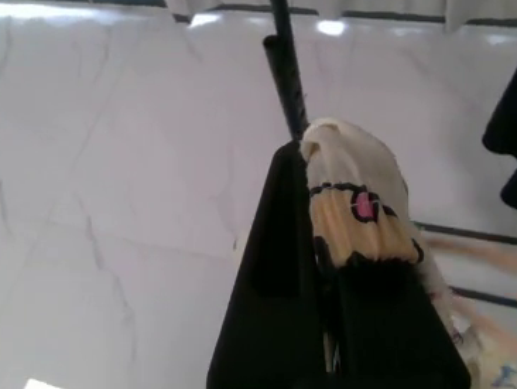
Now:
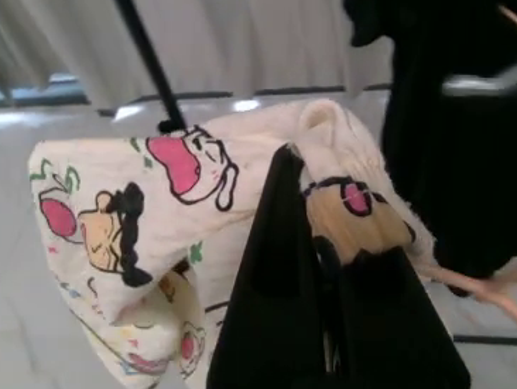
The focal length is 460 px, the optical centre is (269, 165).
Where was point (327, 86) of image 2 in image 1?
[424, 16]
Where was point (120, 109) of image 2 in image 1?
[197, 16]
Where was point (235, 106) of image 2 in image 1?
[318, 26]
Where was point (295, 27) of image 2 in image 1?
out of view
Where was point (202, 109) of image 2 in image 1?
hidden
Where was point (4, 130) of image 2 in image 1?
[78, 25]
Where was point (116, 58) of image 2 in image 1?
out of view
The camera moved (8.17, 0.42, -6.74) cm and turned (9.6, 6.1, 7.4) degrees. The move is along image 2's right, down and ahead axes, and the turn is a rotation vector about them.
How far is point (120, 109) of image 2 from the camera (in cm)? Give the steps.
Match in image 1: (197, 16)
Lens distortion: small
Without the rotation = (197, 16) rotated by (-9.6, -6.1, -7.4) degrees = (136, 108)
Shift in x = 136 - 120 = 16 px
Pixels from centre = 136 - 269 = -133 px
Depth = (focal length * move right - pixels from centre * move ahead) / shift = (460 * 8.17 - (-133) * (-6.74)) / 16 = (3758.2 - 896.42) / 16 = 2861.78 / 16 = 178.9 cm
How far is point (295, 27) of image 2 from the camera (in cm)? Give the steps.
Match in image 1: out of view, so can't triangulate
Depth ≈ 150.5 cm
